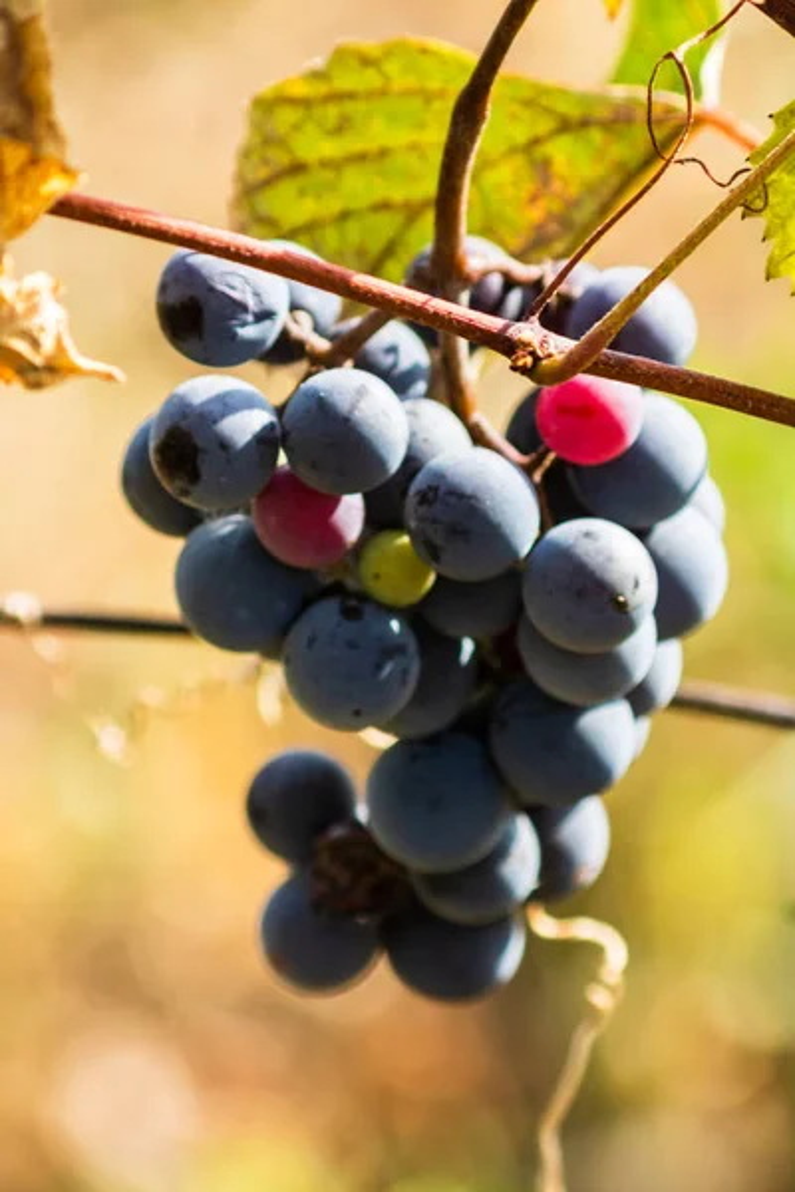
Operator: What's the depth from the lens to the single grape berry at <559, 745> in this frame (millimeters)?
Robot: 263 mm
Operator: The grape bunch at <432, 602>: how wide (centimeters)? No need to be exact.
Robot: 6 cm
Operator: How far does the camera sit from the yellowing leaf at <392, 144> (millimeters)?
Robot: 289 mm
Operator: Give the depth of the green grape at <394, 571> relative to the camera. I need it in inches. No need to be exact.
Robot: 10 in
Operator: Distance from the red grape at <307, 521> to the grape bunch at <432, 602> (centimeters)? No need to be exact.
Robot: 2 cm
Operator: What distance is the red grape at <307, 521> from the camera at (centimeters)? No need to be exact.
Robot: 25 cm
